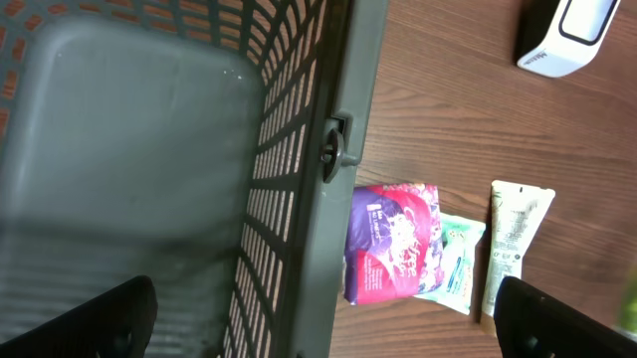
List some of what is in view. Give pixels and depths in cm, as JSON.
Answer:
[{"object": "purple packet", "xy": [390, 238], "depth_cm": 36.7}, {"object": "tube", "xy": [513, 245], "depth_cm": 43.1}, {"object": "scanner", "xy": [575, 35], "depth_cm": 43.7}]

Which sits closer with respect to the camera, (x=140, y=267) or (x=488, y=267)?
(x=140, y=267)

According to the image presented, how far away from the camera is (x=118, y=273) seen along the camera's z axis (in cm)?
35.1

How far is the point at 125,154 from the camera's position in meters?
0.355

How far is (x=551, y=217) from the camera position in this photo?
0.496 m

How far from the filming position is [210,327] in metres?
0.371

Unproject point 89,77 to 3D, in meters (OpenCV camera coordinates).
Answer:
(-0.252, -0.112, 0.348)

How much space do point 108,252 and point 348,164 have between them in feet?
1.096

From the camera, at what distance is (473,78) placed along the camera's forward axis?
0.472 metres

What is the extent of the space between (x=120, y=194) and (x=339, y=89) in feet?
1.053

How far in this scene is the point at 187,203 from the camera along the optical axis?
1.206 feet

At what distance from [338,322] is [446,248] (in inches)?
6.63

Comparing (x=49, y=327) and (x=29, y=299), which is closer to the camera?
(x=49, y=327)

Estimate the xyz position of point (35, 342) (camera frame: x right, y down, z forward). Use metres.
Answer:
(-0.055, 0.031, 0.062)

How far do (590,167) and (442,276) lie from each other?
341 millimetres

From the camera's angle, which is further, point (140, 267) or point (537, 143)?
point (537, 143)

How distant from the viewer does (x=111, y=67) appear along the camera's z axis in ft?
1.160

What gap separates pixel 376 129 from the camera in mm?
435
